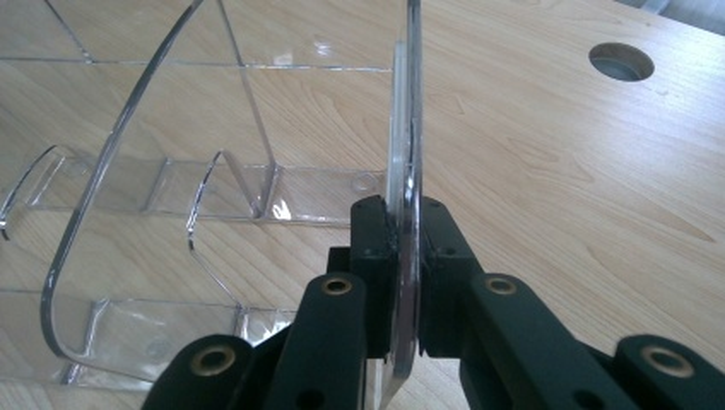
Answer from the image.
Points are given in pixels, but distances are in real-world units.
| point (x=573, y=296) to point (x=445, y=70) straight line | 19.5cm |
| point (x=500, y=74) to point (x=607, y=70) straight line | 9.6cm |
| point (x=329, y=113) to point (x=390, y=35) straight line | 10.9cm |
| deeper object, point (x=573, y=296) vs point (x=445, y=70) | point (x=445, y=70) |
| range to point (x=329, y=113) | 28.2cm |
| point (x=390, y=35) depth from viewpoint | 33.1cm |
